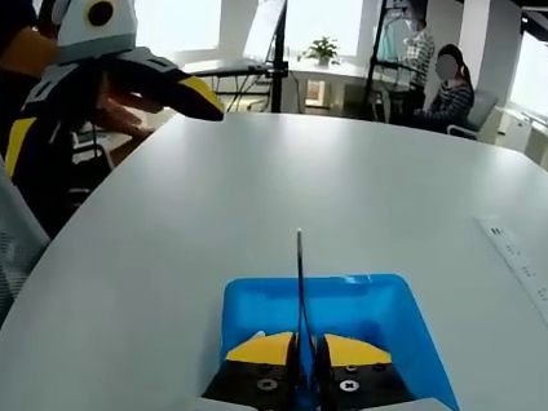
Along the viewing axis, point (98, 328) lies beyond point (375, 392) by 5 inches.
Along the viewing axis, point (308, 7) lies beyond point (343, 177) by 110 inches.
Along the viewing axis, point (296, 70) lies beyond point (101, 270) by 72 inches.
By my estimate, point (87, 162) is 28 inches from the camera.
